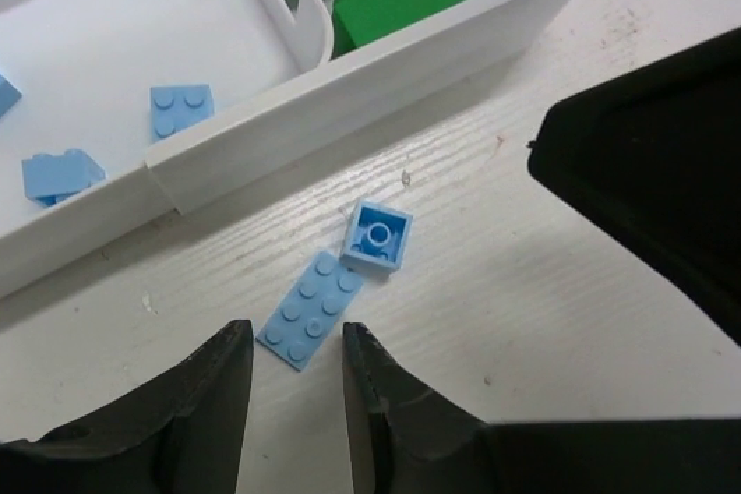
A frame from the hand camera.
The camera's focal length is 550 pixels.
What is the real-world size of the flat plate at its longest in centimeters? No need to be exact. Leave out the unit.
3
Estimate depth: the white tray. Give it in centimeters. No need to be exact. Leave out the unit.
12
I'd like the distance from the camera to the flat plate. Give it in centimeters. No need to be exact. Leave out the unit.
16
